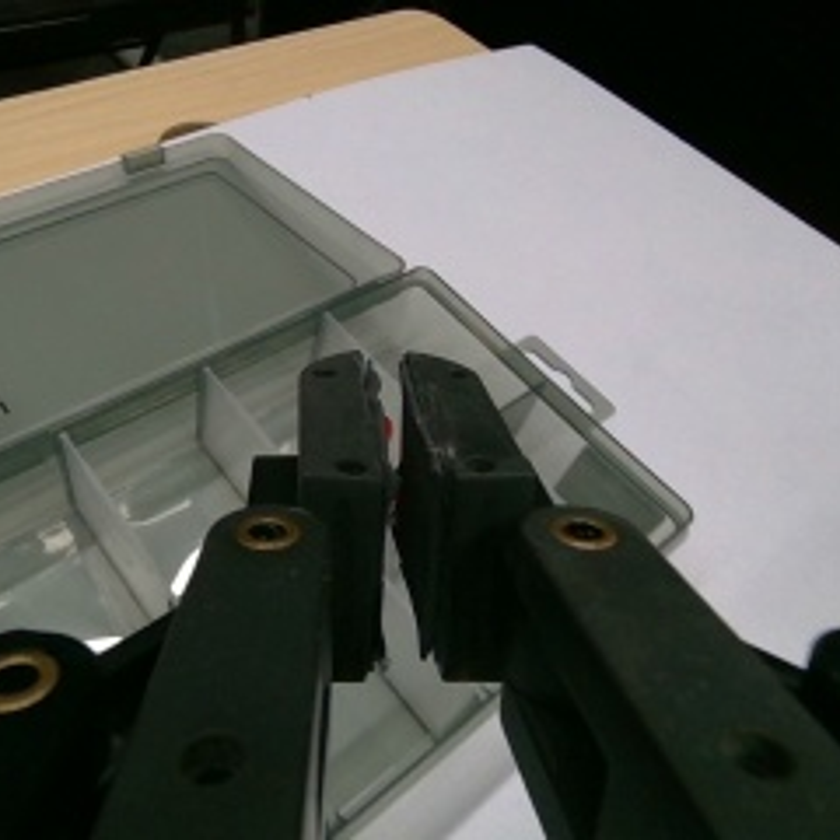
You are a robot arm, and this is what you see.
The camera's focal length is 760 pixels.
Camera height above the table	272mm.
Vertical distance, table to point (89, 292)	37mm.
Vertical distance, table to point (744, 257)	45mm.
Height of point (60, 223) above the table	32mm.
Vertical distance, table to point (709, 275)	45mm.
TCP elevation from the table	188mm.
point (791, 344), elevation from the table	49mm.
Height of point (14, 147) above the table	0mm.
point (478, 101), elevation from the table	30mm.
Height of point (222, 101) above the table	0mm.
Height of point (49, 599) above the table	40mm.
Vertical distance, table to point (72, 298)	37mm.
